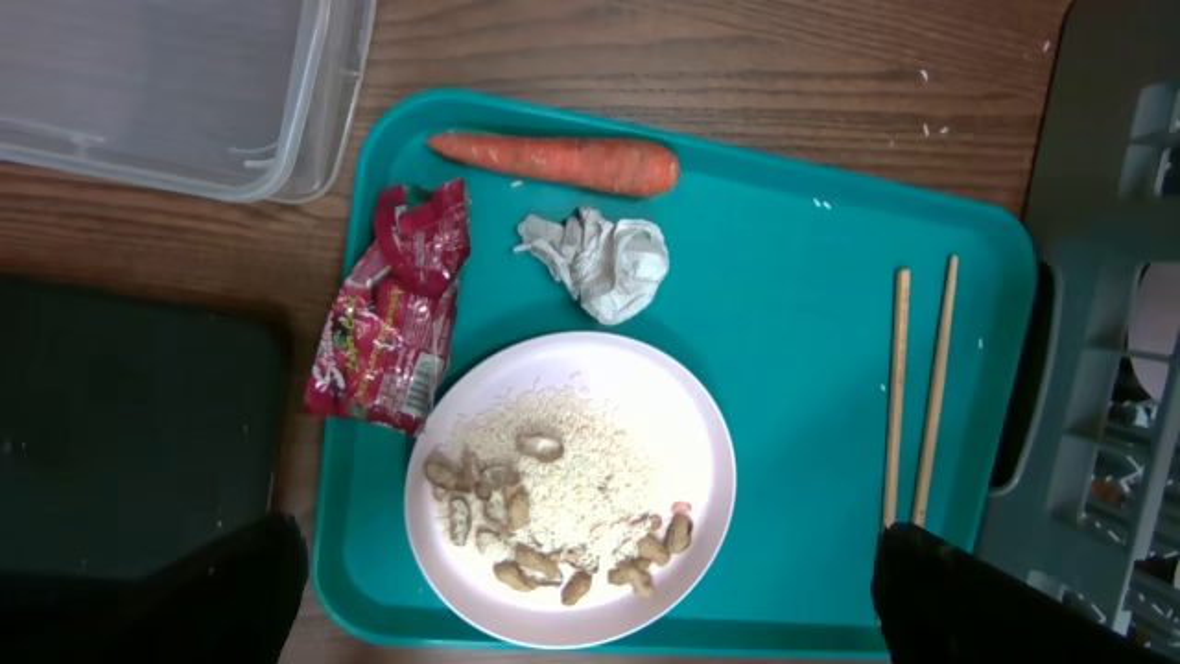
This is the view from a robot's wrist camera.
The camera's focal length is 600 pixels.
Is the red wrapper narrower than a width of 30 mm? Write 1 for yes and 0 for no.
0
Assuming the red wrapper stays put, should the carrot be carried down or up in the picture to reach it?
down
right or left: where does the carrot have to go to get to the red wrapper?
left
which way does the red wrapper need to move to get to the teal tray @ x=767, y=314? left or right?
right
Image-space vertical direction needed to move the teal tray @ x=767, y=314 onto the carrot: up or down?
up
